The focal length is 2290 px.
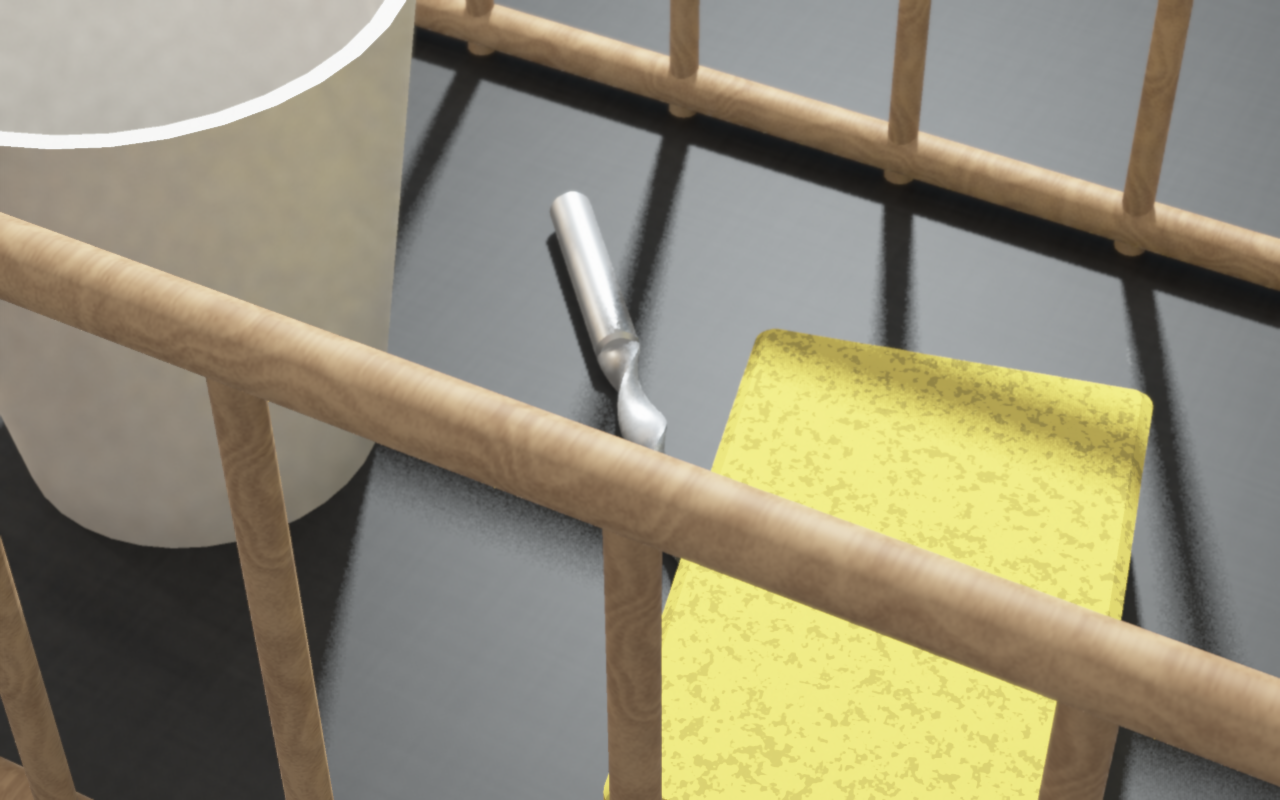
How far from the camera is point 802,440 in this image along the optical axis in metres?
0.365

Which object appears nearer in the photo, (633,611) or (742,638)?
(633,611)

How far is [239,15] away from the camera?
0.397 m

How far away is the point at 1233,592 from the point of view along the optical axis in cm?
38.2

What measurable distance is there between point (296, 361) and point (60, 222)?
0.103 metres

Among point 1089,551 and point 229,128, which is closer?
point 229,128

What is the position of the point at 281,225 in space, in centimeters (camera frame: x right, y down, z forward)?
(-5.3, -2.6, 33.9)

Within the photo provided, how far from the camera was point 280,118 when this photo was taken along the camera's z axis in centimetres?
32.3

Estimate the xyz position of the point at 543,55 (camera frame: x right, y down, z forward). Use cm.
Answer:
(-2.0, -7.2, 48.2)

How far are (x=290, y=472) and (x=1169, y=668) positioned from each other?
0.682 ft

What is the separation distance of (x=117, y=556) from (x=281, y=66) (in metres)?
0.089

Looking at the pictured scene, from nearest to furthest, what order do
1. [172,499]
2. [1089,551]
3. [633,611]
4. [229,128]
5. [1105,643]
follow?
[1105,643]
[633,611]
[229,128]
[1089,551]
[172,499]

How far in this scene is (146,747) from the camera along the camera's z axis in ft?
1.181

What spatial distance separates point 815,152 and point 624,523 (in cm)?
25.4

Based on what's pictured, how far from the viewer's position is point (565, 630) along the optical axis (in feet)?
1.236

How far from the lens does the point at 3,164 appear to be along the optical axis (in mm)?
317

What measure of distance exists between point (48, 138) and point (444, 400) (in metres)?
0.110

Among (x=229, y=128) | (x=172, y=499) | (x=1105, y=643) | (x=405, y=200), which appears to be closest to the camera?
(x=1105, y=643)

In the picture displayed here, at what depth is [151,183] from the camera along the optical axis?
0.321 metres

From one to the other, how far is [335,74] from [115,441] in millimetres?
78

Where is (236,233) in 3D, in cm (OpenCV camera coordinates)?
(-5.9, -2.4, 33.5)

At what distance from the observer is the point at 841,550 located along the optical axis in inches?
8.52

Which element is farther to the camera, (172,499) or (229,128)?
(172,499)
